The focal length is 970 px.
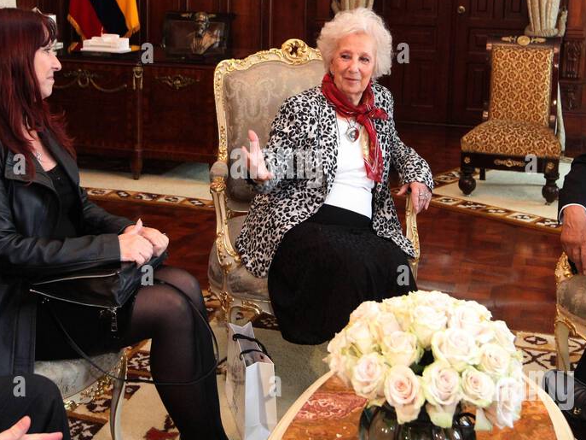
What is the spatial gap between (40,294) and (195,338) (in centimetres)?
43

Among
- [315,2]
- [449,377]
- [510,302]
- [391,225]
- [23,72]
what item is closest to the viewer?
[449,377]

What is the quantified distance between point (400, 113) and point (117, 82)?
3.38 metres

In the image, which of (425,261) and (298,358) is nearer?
(298,358)

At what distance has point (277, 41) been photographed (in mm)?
8615

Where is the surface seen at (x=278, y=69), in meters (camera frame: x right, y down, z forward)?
(-0.06, -0.62, 3.99)

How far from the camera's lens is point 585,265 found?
3135 mm

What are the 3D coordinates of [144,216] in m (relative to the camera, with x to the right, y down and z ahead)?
(-0.90, -0.02, 5.86)

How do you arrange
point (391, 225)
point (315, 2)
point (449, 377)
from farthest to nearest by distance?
point (315, 2)
point (391, 225)
point (449, 377)

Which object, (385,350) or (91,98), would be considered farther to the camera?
(91,98)

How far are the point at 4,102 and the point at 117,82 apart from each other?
445 centimetres

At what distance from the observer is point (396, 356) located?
185cm

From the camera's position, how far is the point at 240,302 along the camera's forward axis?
348 centimetres

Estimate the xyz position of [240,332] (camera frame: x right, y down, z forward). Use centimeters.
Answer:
(-15, 33, 287)

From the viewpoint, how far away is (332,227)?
337 centimetres

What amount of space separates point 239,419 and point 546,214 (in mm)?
3695

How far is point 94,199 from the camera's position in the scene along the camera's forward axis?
638cm

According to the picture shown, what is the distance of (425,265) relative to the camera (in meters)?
4.99

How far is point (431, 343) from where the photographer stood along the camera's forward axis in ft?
6.14

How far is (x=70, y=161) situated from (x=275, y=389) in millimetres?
899

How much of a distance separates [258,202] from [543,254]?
2237 mm

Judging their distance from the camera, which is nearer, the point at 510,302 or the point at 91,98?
the point at 510,302

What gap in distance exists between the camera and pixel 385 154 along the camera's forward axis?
11.9 feet
